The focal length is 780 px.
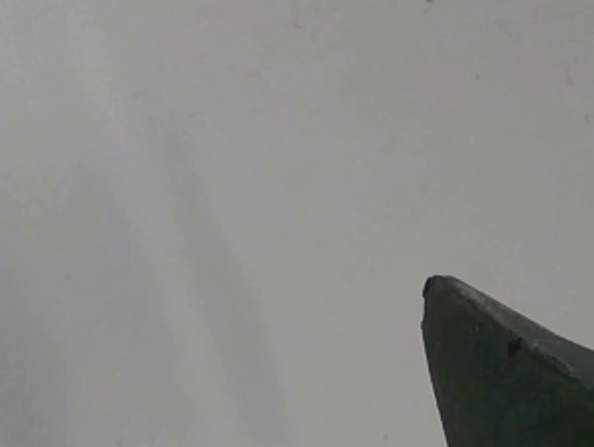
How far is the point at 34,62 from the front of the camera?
1.175ft

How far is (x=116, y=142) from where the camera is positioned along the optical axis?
0.359m

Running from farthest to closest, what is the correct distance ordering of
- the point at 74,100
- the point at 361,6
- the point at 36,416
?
the point at 361,6 → the point at 74,100 → the point at 36,416

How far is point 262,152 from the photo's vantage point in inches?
14.63

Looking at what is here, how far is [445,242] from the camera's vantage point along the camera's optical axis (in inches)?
14.98

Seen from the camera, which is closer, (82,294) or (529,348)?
(529,348)

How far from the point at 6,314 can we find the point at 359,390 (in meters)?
0.162

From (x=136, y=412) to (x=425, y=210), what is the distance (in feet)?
0.539

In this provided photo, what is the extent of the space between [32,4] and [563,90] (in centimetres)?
26.8

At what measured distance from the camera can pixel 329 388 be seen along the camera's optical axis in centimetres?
35.7

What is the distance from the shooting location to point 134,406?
1.113ft

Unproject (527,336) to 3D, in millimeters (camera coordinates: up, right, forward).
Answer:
(-16, 32, 116)

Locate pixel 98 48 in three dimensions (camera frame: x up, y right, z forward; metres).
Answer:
(0.084, -0.096, 0.365)

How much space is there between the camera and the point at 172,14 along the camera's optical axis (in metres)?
0.376

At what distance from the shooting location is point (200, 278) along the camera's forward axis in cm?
35.5

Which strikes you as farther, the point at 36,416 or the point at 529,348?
the point at 36,416

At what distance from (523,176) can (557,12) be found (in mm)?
91

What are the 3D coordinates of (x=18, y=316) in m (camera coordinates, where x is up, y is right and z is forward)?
(-0.041, -0.124, 0.336)

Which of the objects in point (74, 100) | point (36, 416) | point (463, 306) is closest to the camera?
point (463, 306)

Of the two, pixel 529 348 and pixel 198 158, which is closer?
pixel 529 348

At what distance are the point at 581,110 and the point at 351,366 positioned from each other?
175 mm

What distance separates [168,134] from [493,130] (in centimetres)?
16.0

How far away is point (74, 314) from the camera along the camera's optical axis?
34.1 centimetres
